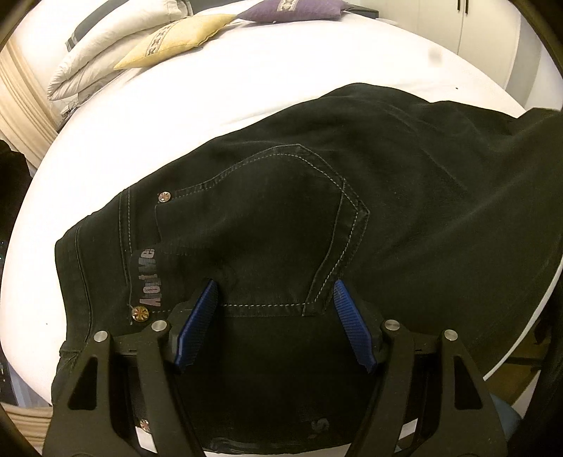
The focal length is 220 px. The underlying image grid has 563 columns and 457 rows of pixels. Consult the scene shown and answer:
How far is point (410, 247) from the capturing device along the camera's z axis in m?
0.12

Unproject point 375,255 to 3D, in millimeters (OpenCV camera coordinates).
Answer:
(59, 14, 124)

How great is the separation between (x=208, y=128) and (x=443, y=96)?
385 millimetres

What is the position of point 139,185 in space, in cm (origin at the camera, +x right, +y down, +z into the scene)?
(-11.7, -3.8, 15.6)

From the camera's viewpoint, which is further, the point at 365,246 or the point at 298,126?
the point at 298,126

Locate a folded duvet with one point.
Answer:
[92, 52]

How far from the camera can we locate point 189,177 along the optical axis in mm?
160

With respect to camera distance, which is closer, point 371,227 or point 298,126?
point 371,227

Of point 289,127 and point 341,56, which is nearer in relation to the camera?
point 289,127

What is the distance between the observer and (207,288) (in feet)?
0.35

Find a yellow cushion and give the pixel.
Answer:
[175,38]

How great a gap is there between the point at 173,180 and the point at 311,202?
0.11 meters

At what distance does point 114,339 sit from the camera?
0.207ft

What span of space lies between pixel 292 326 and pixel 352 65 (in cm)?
42.5

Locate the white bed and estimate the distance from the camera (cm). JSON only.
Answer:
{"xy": [281, 77], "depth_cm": 30.2}

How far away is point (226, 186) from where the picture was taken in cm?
14.6

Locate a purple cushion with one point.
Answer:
(295,11)

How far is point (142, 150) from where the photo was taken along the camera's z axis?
0.907 feet

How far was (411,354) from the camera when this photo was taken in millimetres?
56

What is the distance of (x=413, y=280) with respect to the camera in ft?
0.37
